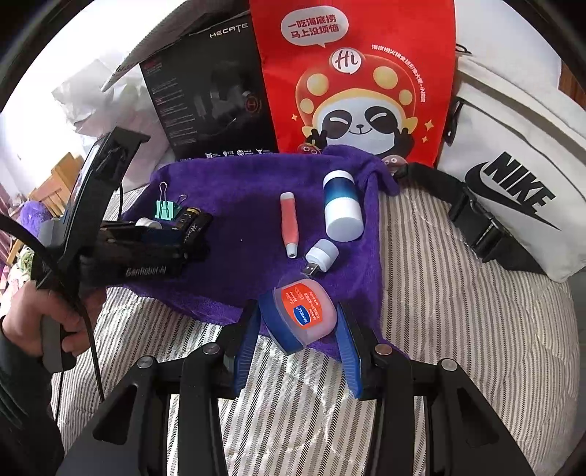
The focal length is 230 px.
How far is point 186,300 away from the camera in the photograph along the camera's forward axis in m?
0.17

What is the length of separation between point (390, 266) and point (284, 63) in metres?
0.26

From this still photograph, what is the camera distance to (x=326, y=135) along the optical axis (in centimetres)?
25.8

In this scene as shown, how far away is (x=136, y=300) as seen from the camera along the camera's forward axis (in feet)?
0.70

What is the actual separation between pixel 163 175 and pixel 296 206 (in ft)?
0.78

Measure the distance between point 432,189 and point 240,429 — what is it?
0.33 m

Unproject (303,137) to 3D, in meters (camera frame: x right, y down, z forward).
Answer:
(0.008, -0.146, 0.270)

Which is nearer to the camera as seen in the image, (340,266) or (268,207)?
(340,266)

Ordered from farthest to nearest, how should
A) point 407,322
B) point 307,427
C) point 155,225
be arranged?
1. point 155,225
2. point 407,322
3. point 307,427

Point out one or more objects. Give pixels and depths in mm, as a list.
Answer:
- small Vaseline jar [305, 312]: 107 mm
- purple towel [248, 205]: 268 mm

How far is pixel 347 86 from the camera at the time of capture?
0.665ft

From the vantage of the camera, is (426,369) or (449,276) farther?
(449,276)

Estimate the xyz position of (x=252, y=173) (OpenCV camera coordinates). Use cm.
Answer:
(-6.1, -10.2, 29.1)

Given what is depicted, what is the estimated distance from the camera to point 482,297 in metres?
0.16

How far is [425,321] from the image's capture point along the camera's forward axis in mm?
165

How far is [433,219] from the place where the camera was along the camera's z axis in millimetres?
230

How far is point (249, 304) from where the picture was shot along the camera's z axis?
0.366 ft

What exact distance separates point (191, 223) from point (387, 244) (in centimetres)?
23.0
